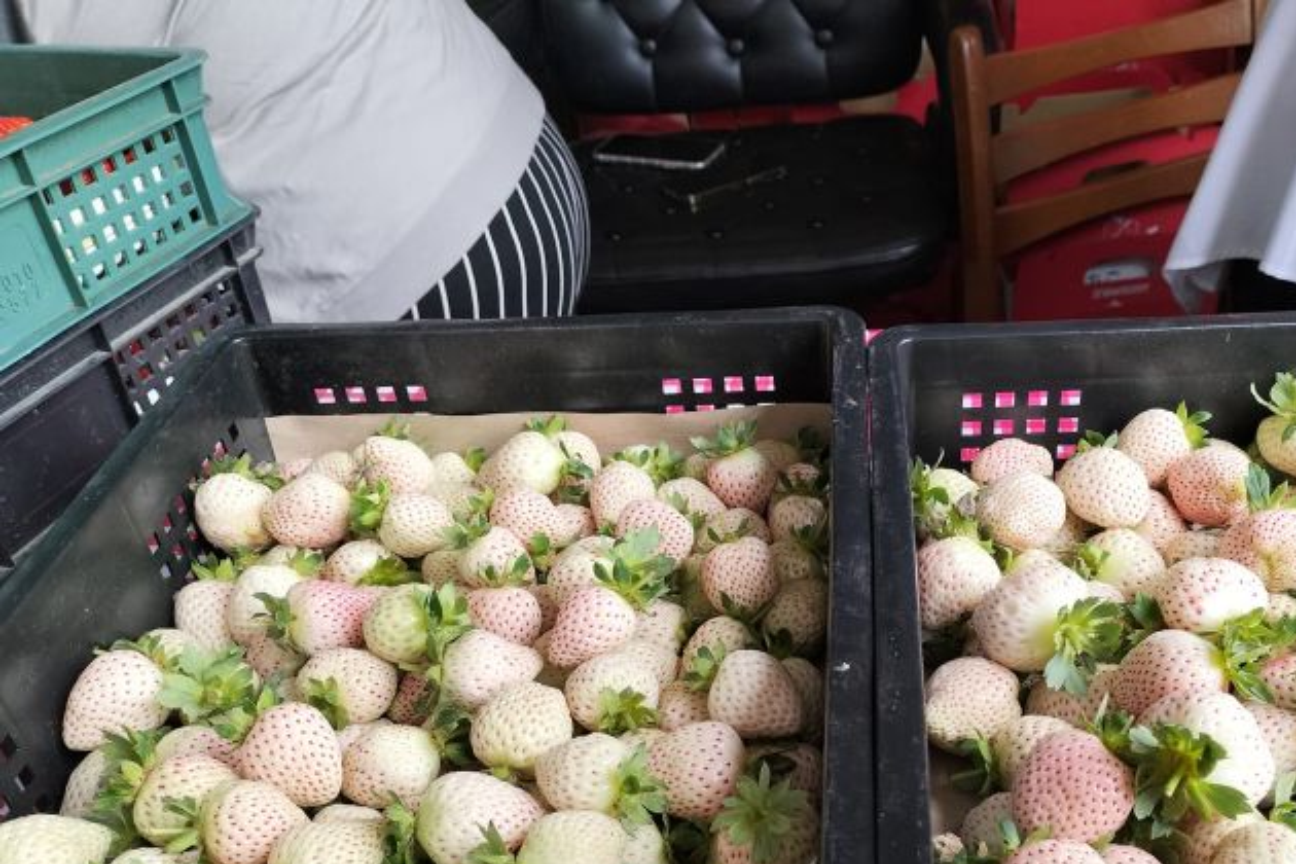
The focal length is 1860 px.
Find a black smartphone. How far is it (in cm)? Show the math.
Position in the image: (661, 151)
Edges: (595, 151), (725, 151)
Apparent size = 725 - 595 = 130 px
Actual size: about 14.0 cm
Depth = focal length * actual size / apparent size = 1860 * 14.0 / 130 = 200.3 cm
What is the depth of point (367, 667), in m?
1.011
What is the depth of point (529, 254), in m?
1.512
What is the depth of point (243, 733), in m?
0.966
